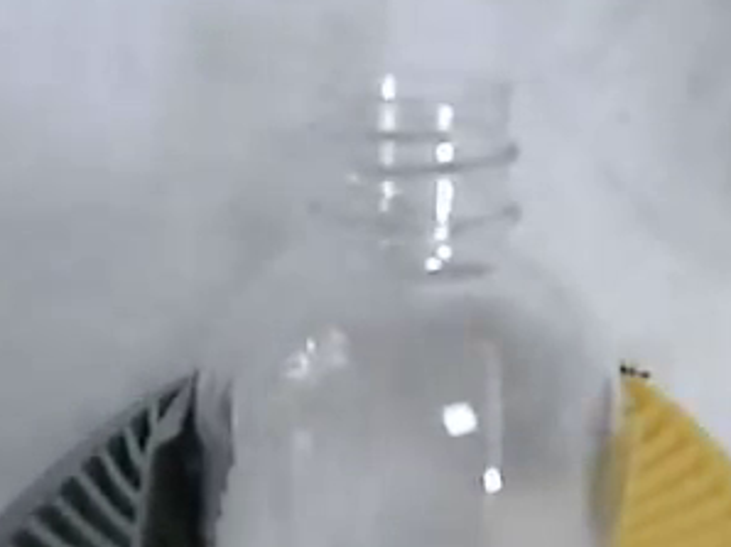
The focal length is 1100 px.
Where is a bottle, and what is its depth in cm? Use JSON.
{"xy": [408, 386], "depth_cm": 13.5}
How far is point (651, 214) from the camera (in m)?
0.13
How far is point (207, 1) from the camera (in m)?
0.12
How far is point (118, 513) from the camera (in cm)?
11.7
